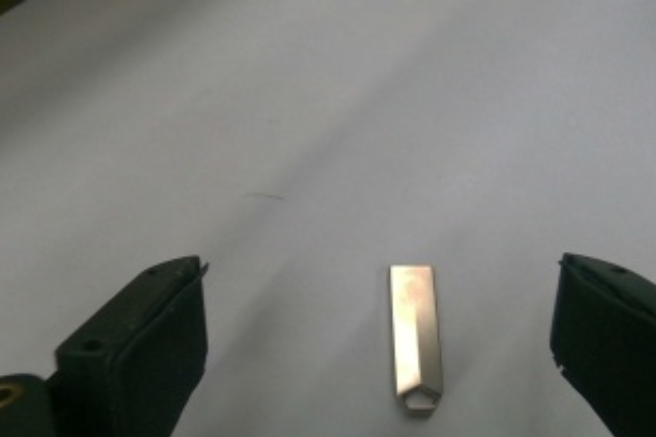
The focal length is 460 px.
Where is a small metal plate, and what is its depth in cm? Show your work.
Pixel: (415, 308)
Endpoints: (413, 265), (420, 415)
Size in the image = sqrt((420 - 413)^2 + (415 - 265)^2) = 150 px
Actual size: about 3.9 cm
Distance from the camera = focal length * actual size / size in the image = 460 * 3.9 / 150 = 12.0 cm
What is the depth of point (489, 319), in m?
0.12
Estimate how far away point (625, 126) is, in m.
0.15
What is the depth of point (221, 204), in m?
0.14
